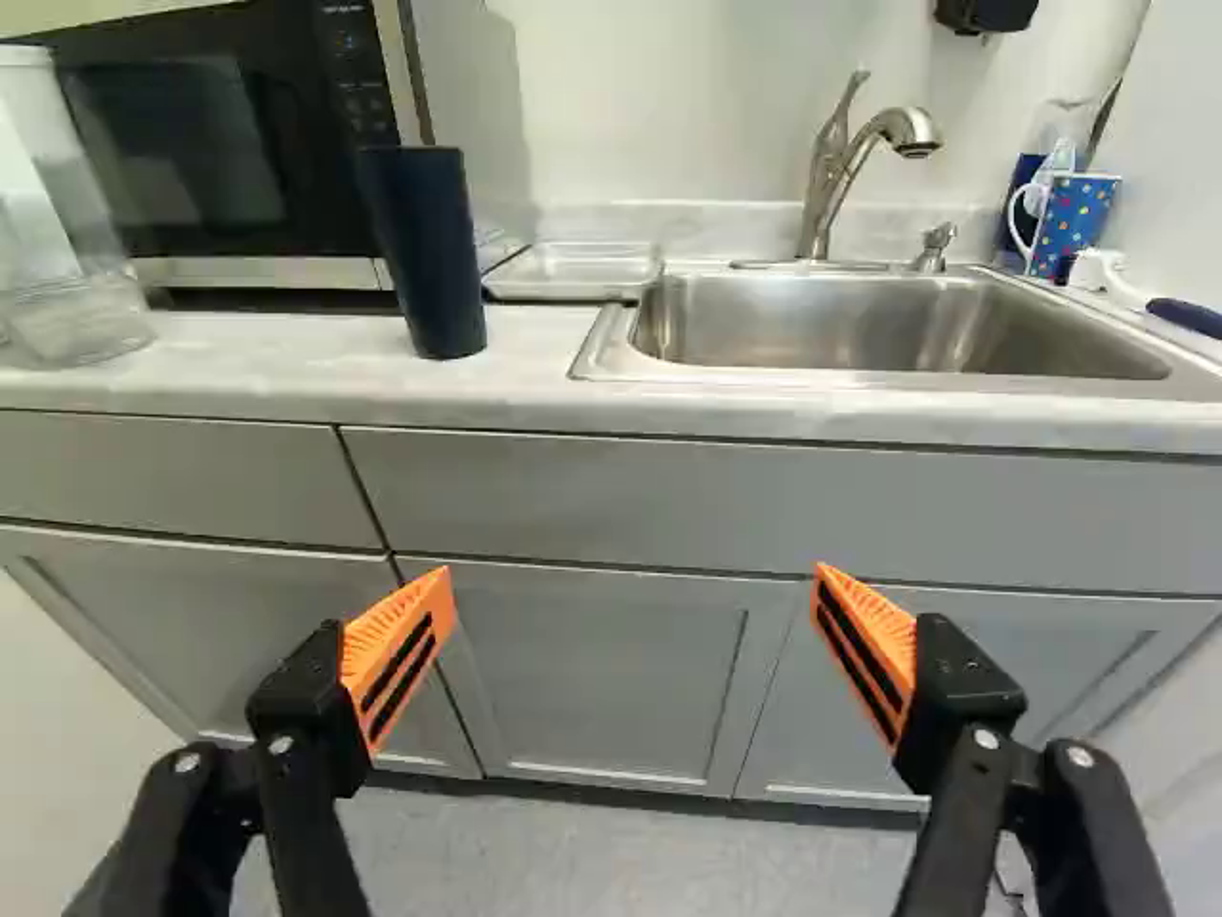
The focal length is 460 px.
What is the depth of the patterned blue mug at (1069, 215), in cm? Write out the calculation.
Physical size ≈ 11.5 cm
Endpoints: (1055, 174), (1080, 248)
Size in pixels = √((1080 − 1055)² + (248 − 174)²) = 78 px
Depth = focal length × physical size ÷ size in pixels = 460 × 11.5 ÷ 78 = 67.8 cm
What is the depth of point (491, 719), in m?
0.693
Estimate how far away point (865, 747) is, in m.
0.668
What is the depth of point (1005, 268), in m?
0.765
